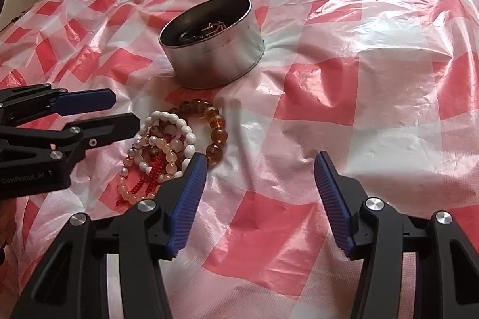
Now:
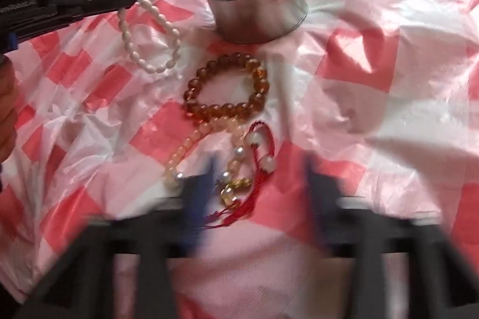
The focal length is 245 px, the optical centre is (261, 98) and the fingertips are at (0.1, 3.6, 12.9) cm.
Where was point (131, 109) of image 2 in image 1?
[96, 164]
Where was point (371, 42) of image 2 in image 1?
[330, 74]
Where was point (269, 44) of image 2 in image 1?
[227, 89]
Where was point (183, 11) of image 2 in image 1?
[142, 59]
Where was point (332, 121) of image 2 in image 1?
[296, 164]
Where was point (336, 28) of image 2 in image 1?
[292, 64]
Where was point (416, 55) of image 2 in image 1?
[379, 80]
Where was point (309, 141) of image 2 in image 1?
[272, 188]
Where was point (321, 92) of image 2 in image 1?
[281, 135]
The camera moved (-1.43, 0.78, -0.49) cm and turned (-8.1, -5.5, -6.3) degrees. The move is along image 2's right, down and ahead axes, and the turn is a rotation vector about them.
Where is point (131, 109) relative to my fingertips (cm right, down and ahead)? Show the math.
Same point in image 1: (96, 164)
Lens distortion: too large to triangulate
Depth ≈ 19.3 cm
Right of the camera ≈ -11.4 cm
Down from the camera ≈ 0.9 cm
Offset = (right, down, depth) − fingertips = (-11.4, 0.9, 19.3) − (0.1, 3.6, 12.9) = (-11.5, -2.7, 6.4) cm
Between the fingers? no
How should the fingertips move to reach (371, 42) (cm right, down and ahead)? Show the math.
Same point in image 1: (330, 74)
Lens distortion: too large to triangulate
Depth ≈ 16.8 cm
Right of the camera ≈ 8.4 cm
Down from the camera ≈ -4.2 cm
Offset = (right, down, depth) − fingertips = (8.4, -4.2, 16.8) − (0.1, 3.6, 12.9) = (8.3, -7.8, 3.9) cm
Between the fingers? no
